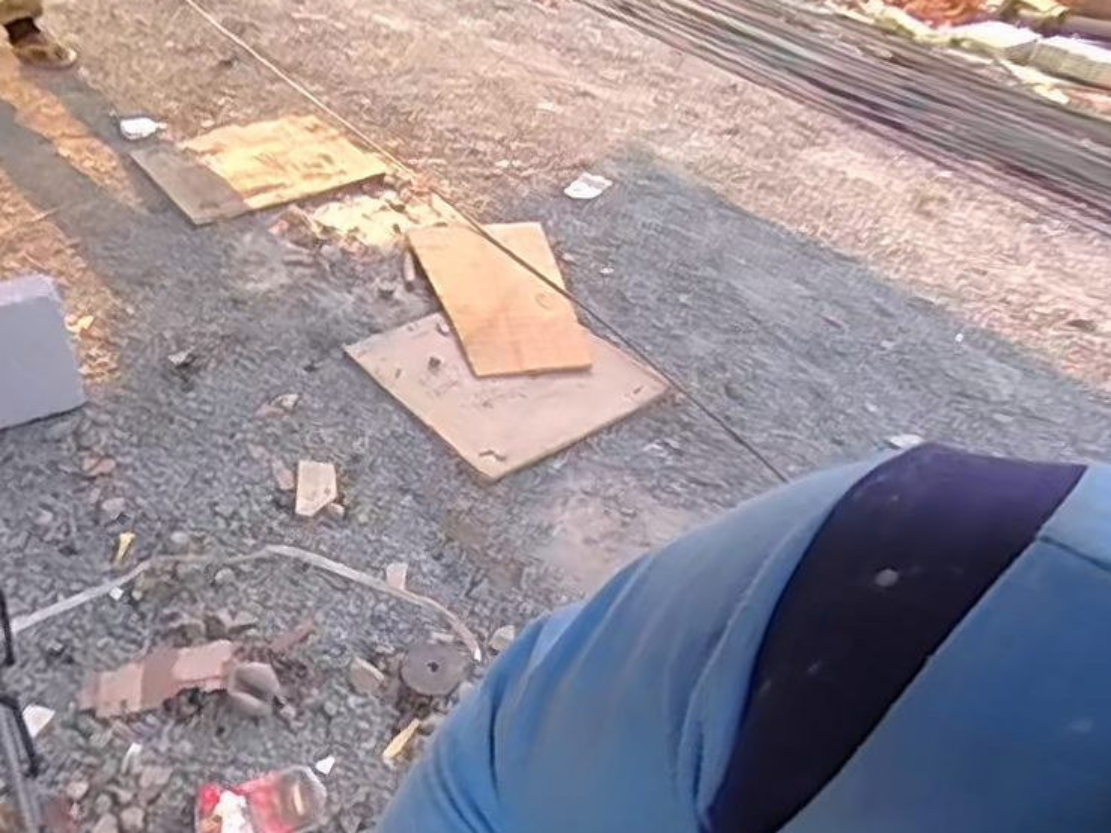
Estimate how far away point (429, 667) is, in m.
1.04
